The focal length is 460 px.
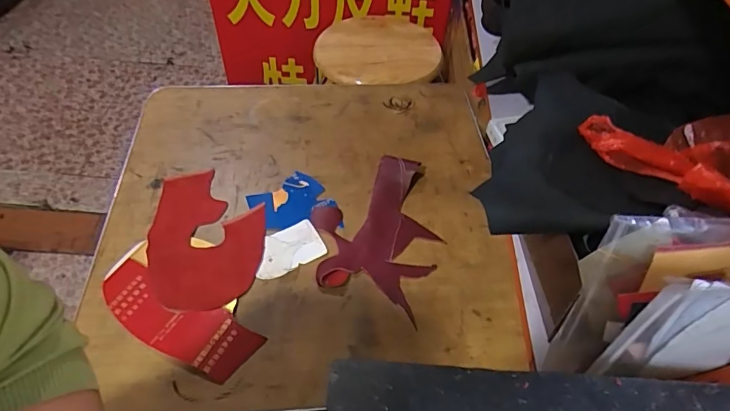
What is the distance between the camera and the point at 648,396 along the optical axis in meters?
0.298

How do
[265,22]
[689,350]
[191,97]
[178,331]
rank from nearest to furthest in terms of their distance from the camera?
[689,350], [178,331], [191,97], [265,22]

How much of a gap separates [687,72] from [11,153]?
5.915 ft

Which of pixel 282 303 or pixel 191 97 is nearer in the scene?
pixel 282 303

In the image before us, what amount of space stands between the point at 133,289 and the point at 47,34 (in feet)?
6.296

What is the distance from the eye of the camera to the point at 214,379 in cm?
53.2

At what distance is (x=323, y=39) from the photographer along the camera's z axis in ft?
3.501

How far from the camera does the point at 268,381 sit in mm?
536

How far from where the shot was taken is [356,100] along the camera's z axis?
90.2 cm

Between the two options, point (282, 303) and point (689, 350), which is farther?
point (282, 303)

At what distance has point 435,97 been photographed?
37.02 inches

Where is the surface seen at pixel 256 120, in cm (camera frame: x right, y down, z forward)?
(-19.5, -15.3, 82.8)

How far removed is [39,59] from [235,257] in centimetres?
174.7

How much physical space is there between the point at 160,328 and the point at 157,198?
0.729 feet

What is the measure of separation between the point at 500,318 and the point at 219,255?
393 millimetres

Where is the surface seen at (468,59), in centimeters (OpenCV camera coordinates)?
(22.7, -31.9, 100.5)

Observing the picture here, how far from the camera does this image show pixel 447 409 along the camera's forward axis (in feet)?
0.955

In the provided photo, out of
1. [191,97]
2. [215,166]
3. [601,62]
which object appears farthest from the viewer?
[191,97]

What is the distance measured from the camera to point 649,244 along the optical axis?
32.8 centimetres

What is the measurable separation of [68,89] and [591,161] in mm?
1863

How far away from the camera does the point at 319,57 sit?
3.446 ft

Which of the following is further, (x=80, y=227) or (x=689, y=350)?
(x=80, y=227)

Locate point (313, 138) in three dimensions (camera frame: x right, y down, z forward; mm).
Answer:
(-91, -118, 811)
